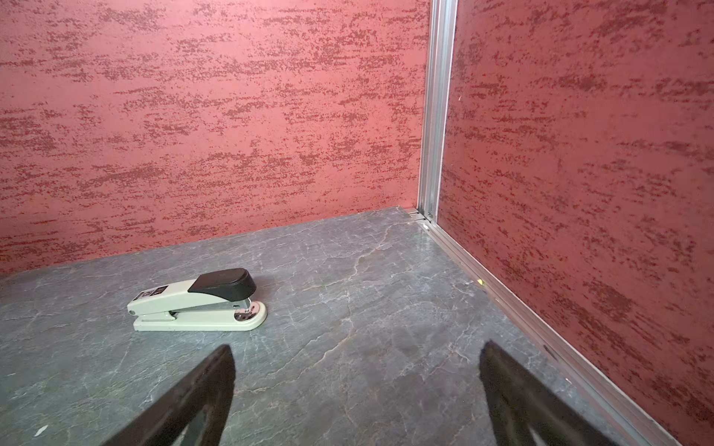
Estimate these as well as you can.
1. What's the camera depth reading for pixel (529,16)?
Roughly 11.5 inches.
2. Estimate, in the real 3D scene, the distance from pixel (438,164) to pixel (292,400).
Estimated: 17.7 inches.
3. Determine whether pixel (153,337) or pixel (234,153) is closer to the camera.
pixel (153,337)
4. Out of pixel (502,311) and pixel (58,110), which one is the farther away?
My answer is pixel (58,110).
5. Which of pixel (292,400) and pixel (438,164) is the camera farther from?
My answer is pixel (438,164).
